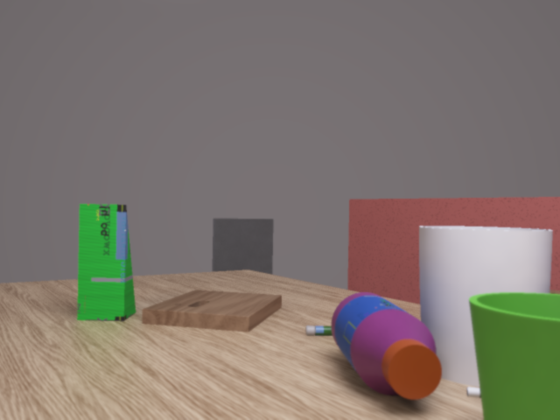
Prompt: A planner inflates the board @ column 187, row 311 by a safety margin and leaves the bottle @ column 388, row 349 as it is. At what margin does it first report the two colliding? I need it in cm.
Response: 11

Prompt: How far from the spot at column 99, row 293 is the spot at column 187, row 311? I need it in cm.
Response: 9

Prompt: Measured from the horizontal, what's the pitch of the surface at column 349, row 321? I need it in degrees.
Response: 59

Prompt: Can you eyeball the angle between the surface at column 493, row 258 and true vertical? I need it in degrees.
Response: 2

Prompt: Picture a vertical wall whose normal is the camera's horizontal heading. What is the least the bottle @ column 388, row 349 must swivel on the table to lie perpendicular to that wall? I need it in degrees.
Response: 5

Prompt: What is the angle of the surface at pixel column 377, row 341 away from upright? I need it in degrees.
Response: 31

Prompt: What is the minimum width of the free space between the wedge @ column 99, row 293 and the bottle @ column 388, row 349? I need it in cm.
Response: 22

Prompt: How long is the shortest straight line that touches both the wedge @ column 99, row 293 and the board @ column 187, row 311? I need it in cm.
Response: 2

